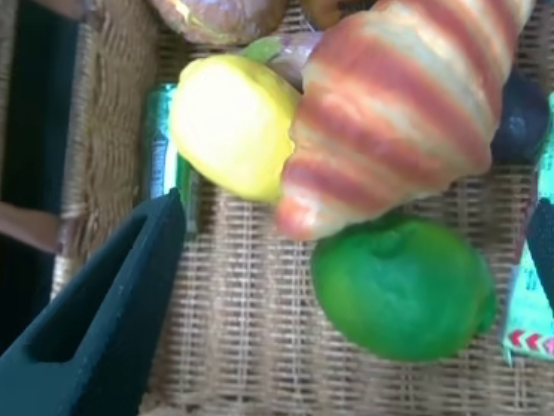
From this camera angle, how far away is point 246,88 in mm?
218

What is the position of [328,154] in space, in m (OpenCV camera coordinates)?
(0.020, -0.020, 0.185)

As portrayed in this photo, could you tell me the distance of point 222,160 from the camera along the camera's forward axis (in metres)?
0.23

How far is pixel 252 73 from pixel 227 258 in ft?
0.34

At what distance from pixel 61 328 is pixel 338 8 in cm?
19.6

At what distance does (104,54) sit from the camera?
0.798 ft

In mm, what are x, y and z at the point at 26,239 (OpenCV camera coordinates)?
(-104, 13, 210)

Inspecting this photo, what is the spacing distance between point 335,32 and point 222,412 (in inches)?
7.71

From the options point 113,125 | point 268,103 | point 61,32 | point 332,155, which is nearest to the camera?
point 332,155

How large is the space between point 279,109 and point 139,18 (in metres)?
0.11

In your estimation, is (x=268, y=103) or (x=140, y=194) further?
(x=140, y=194)

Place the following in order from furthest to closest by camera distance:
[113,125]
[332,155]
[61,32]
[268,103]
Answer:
[61,32] > [113,125] > [268,103] > [332,155]

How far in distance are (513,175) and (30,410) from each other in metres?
0.24

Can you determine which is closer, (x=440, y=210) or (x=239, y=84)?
(x=239, y=84)

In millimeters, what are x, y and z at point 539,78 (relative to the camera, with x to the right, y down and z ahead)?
(141, -69, 251)

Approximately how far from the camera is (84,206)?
9.01 inches

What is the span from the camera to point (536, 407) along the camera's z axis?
0.23m

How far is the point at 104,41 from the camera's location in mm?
243

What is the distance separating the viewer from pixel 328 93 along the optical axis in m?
0.18

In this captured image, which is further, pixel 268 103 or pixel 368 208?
pixel 268 103

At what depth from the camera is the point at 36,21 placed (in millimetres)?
326

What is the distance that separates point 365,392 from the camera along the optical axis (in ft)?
0.81
